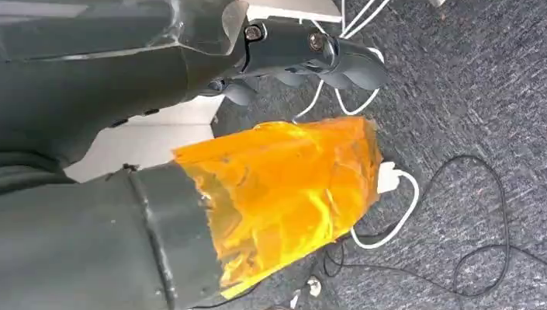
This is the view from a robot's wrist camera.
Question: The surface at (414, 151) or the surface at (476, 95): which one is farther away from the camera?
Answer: surface at (414, 151)

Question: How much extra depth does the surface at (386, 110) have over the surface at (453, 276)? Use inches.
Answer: 4.5

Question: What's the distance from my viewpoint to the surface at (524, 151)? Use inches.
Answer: 18.6

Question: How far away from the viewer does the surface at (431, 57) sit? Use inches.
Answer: 23.4

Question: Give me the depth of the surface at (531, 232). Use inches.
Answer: 18.2

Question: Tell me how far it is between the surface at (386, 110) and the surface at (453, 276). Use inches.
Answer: 13.3

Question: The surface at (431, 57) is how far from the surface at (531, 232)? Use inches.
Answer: 13.3

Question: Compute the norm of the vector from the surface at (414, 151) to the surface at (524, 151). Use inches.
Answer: 7.2

